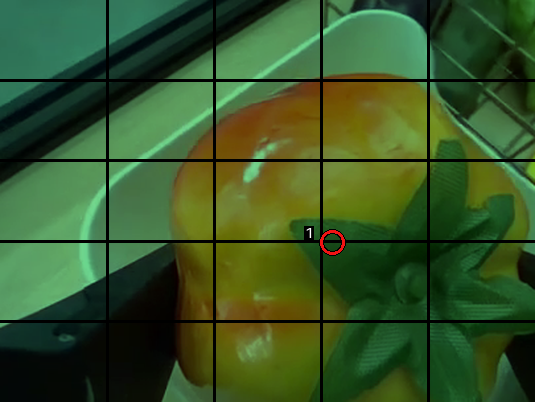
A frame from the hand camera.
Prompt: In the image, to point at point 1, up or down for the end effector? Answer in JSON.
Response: {"result": "up"}

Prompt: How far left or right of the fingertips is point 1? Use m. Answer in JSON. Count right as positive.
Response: {"right_m": -0.005}

